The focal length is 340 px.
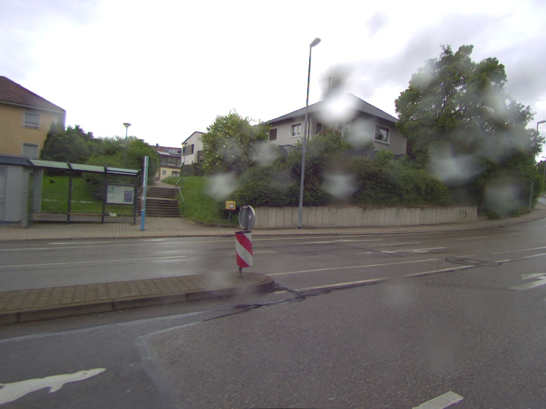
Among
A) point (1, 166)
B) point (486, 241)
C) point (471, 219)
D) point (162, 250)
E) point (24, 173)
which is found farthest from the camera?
point (471, 219)

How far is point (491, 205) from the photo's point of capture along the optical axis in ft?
101

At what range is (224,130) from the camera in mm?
22146

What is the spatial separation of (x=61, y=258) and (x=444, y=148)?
86.6ft

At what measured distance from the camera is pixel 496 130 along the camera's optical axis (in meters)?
25.6

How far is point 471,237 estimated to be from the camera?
15219 millimetres

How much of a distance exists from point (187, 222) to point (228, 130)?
6.39 meters

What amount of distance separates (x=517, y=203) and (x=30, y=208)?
1721 inches

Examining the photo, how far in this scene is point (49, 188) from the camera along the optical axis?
2272 cm

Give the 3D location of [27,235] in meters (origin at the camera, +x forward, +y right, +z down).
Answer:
(12.99, -9.22, 1.12)

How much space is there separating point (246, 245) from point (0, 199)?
52.0ft

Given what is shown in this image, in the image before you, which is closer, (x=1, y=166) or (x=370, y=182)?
(x=1, y=166)

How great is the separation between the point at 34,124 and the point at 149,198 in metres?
18.3

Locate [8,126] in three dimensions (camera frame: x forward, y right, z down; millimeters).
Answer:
(31997, -24417, -6932)

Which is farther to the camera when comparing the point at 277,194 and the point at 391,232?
the point at 277,194

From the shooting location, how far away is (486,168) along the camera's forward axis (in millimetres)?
29665

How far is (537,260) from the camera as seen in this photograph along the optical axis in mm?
9101

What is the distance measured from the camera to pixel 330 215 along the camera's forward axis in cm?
2065

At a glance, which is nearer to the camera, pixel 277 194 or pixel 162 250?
pixel 162 250

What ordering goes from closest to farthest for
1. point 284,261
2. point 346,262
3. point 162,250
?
point 284,261
point 346,262
point 162,250

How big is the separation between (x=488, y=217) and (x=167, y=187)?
27002 millimetres

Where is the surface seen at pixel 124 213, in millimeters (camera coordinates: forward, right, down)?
(20711, -8998, 536)

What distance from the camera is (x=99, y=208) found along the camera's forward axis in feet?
58.1
